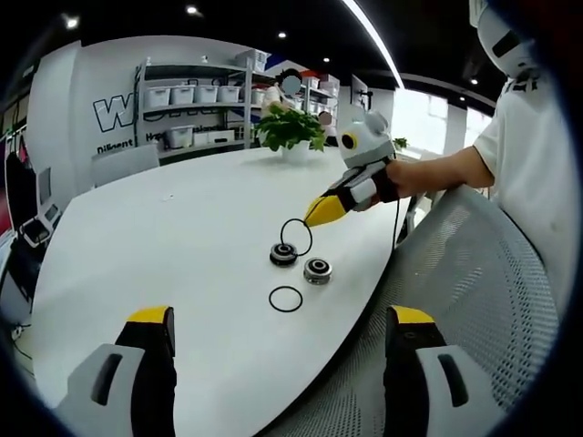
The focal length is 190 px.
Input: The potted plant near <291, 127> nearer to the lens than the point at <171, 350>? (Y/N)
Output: N
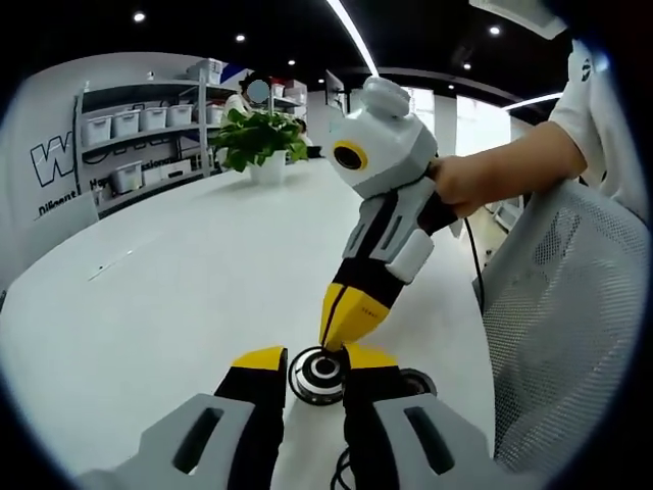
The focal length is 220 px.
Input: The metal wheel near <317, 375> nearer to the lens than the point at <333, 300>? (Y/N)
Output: Y
